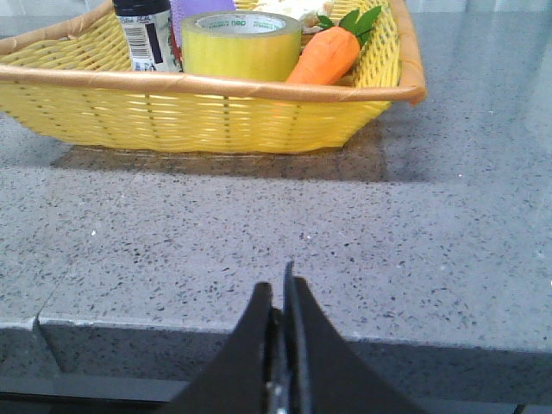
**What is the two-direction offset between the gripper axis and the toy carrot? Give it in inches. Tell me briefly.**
That's 1.6 inches right and 2.3 inches up.

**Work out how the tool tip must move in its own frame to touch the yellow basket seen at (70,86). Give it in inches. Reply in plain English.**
4.7 inches left, 1.7 inches up and 6.0 inches forward in the hand's frame.

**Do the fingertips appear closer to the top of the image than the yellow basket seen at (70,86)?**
No.

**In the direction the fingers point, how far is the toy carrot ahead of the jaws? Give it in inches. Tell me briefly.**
Approximately 10.1 inches.

